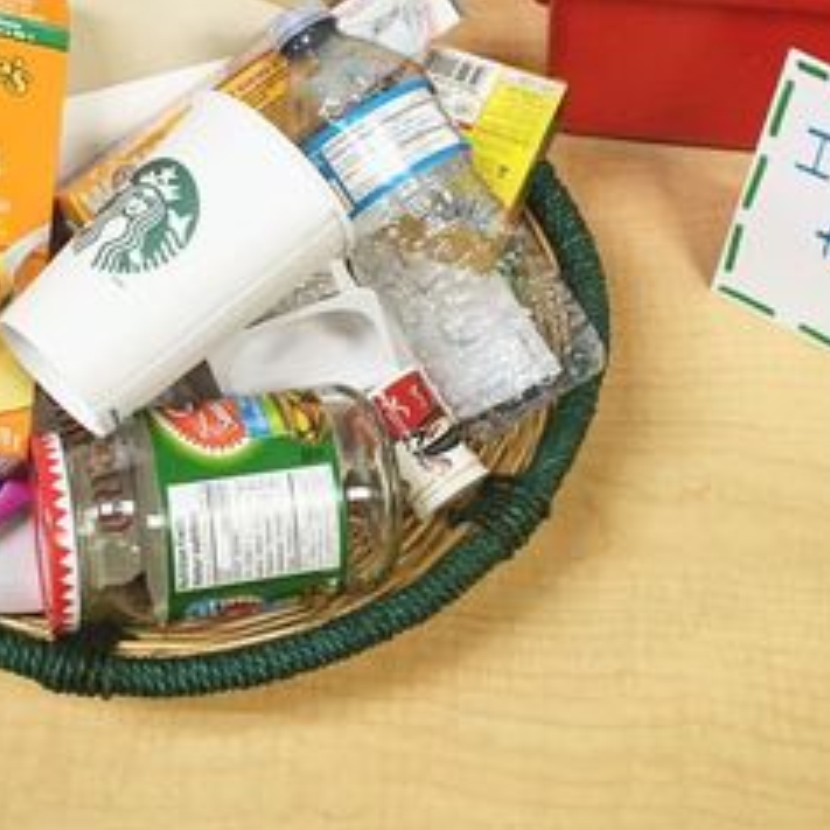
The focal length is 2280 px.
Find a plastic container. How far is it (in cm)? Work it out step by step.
Pixel: (215, 509)
Edge pixels: (36, 541), (397, 474)
Size in the image = sqrt((397 - 36)^2 + (541 - 474)^2) = 367 px
True size ≈ 12.8 cm
Distance from the camera = focal length * true size / size in the image = 2280 * 12.8 / 367 = 79.5 cm
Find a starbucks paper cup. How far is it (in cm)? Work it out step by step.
Pixel: (176, 264)
Edge pixels: (43, 386), (299, 152)
Size in the image = sqrt((299 - 43)^2 + (386 - 152)^2) = 347 px
True size ≈ 12.3 cm
Distance from the camera = focal length * true size / size in the image = 2280 * 12.3 / 347 = 80.8 cm
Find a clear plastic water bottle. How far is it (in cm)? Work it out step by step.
Pixel: (415, 211)
Edge pixels: (302, 5), (513, 400)
Size in the image = sqrt((513 - 302)^2 + (400 - 5)^2) = 448 px
True size ≈ 17.4 cm
Distance from the camera = focal length * true size / size in the image = 2280 * 17.4 / 448 = 88.6 cm
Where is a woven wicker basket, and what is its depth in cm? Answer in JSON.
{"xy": [229, 639], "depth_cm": 81.1}
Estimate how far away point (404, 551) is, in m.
0.843
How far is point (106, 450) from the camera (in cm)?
80.9
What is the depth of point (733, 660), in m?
0.847
